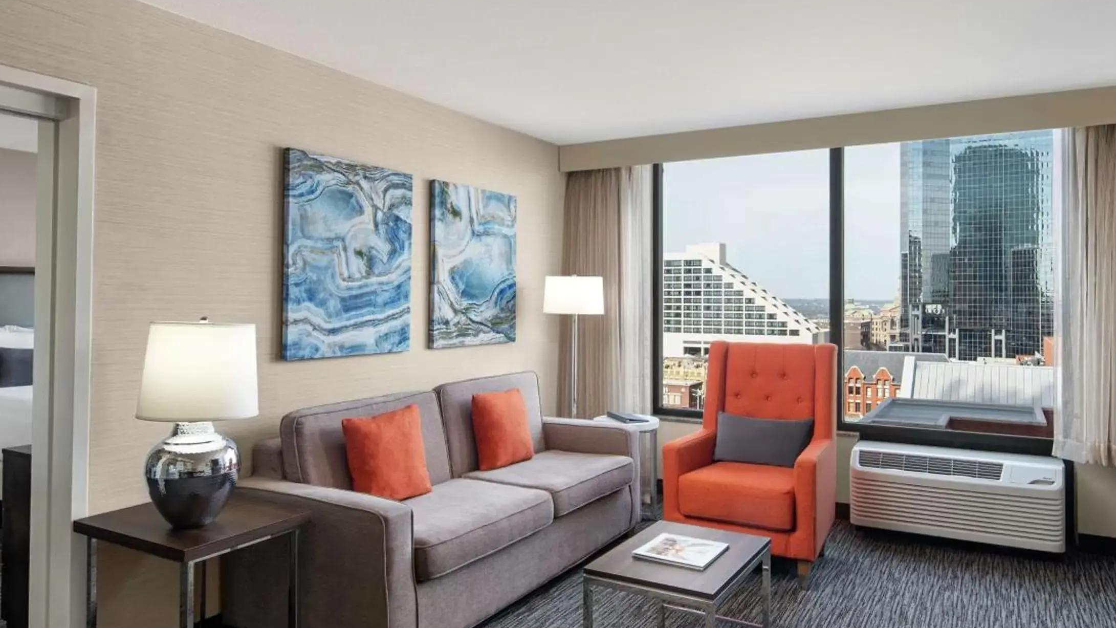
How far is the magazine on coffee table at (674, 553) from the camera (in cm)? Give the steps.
Edges: (632, 555), (727, 544)
Actual span ≈ 35.0 cm
Apparent span = sqrt((727 - 632)^2 + (555 - 544)^2) = 96 px
Focal length ≈ 800 px
Depth = focal length * actual span / apparent span = 800 * 35.0 / 96 = 291.7 cm
